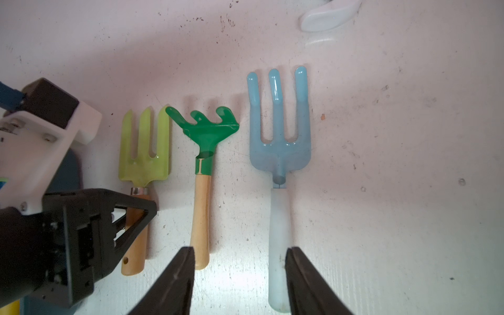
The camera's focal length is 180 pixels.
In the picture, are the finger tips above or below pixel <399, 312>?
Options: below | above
above
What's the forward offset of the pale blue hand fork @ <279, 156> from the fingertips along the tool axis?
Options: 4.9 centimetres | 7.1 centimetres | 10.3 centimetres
10.3 centimetres
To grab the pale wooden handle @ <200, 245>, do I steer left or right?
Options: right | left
left
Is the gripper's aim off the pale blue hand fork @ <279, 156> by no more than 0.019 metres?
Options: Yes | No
No
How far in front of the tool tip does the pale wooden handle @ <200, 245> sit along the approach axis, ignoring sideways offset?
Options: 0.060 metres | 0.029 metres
0.060 metres
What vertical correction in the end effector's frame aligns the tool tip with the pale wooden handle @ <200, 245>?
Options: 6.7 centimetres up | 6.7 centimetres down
6.7 centimetres down
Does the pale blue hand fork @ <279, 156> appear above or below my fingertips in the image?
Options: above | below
above
